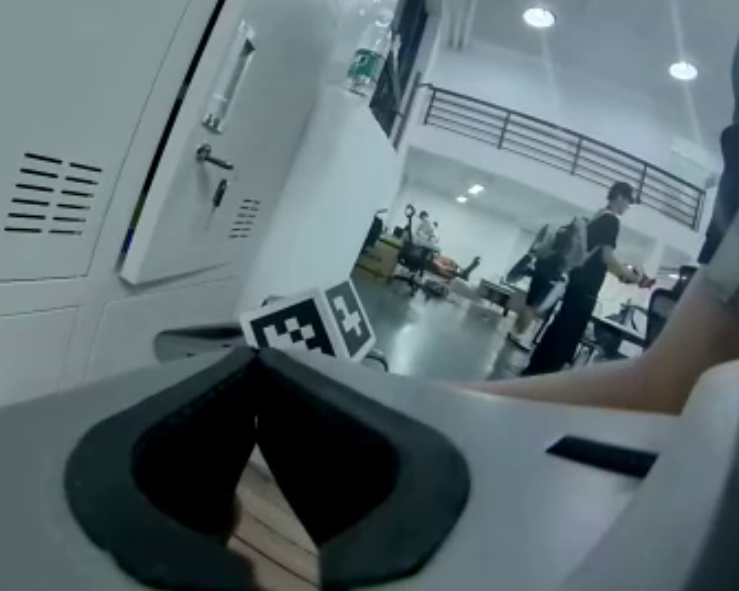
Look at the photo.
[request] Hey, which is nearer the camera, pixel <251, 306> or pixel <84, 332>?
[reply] pixel <84, 332>
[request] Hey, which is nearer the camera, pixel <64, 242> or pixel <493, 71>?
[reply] pixel <64, 242>
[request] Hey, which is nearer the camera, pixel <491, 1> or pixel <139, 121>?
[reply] pixel <139, 121>
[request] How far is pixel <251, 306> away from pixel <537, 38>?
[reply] 644 centimeters
